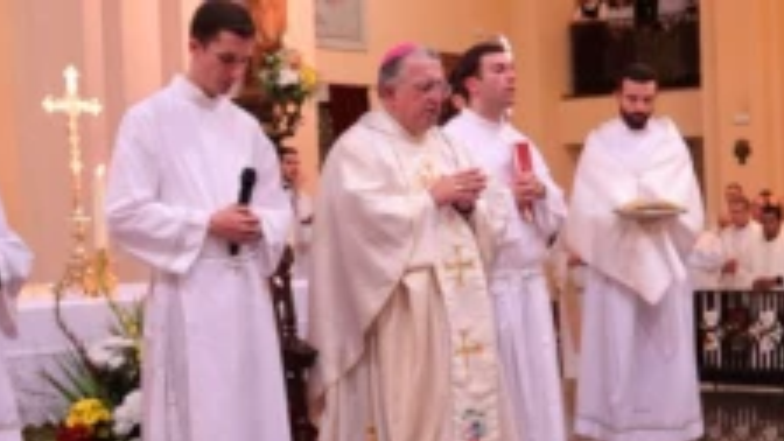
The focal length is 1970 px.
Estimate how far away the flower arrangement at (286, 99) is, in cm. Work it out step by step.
Endpoints: (268, 50), (292, 137)
True span ≈ 36.1 cm
Span in pixels = √((292 - 268)² + (137 - 50)²) = 90 px
Distance from the camera = focal length × true span / span in pixels = 1970 × 36.1 / 90 = 790.2 cm
